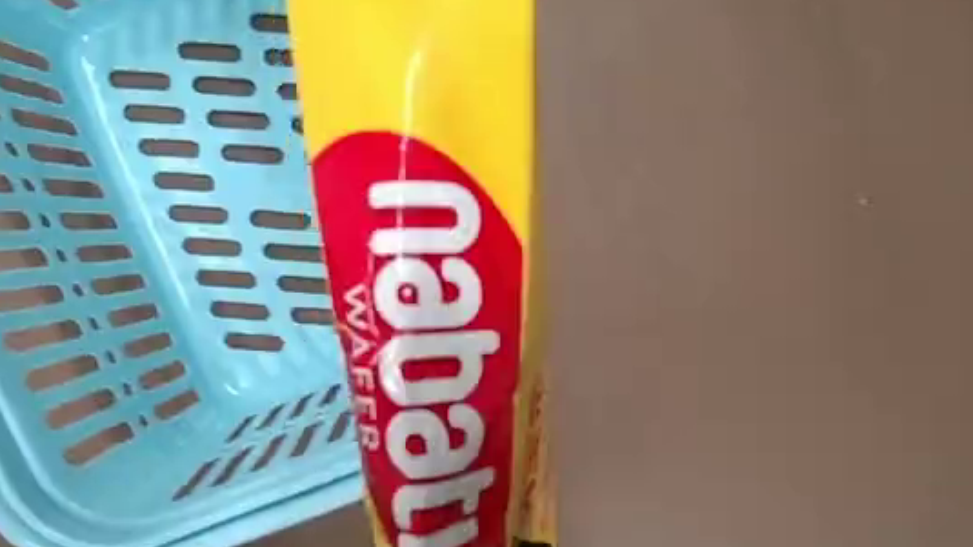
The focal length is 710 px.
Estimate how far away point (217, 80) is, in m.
0.433
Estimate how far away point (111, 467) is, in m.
0.338
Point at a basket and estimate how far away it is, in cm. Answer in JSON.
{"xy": [137, 398], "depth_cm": 37.9}
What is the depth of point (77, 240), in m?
0.379
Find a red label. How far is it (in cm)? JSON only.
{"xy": [424, 258], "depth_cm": 8.4}
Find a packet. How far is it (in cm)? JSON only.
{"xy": [411, 39], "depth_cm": 7.7}
